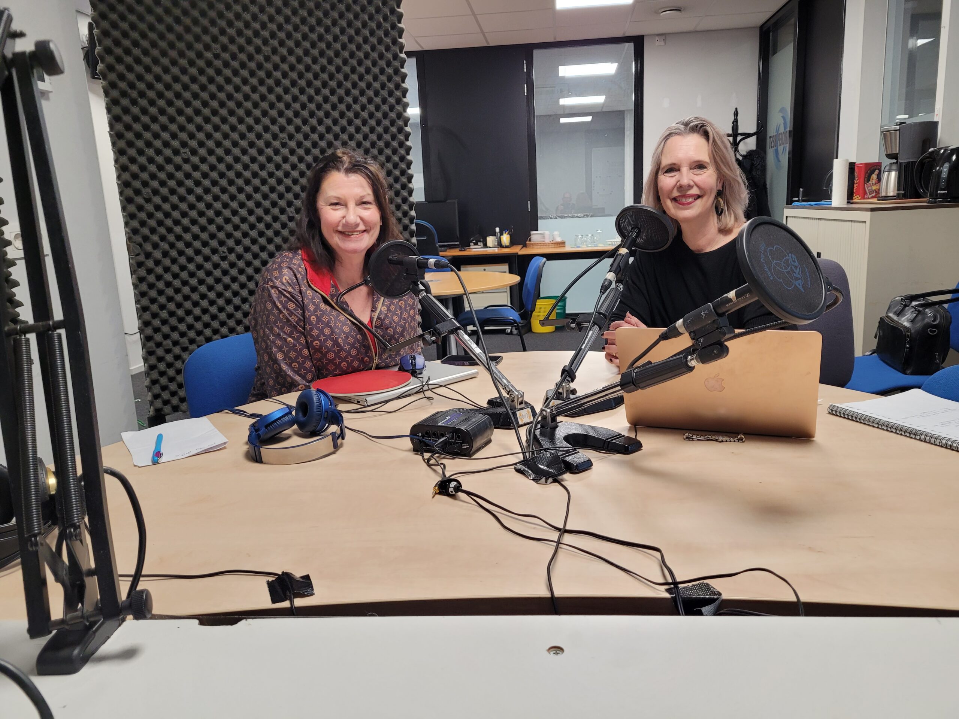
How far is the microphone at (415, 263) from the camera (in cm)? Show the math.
Edges: (388, 263), (449, 263)
Real size across the line of sight ≈ 12.0 cm
Size in the image = 449 - 388 = 61 px
Focal length ≈ 720 px
Depth = focal length · real size / size in the image = 720 · 12.0 / 61 = 141.6 cm
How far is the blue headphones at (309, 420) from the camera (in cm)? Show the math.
Edges: (248, 427), (344, 427)
Real size across the line of sight ≈ 16.6 cm
Size in the image = 344 - 248 = 96 px
Depth = focal length · real size / size in the image = 720 · 16.6 / 96 = 124.5 cm
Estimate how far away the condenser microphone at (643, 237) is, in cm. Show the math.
Edges: (601, 288), (675, 234)
Real size across the line of sight ≈ 17.9 cm
Size in the image = √((675 - 601)² + (288 - 234)²) = 92 px
Depth = focal length · real size / size in the image = 720 · 17.9 / 92 = 140.1 cm
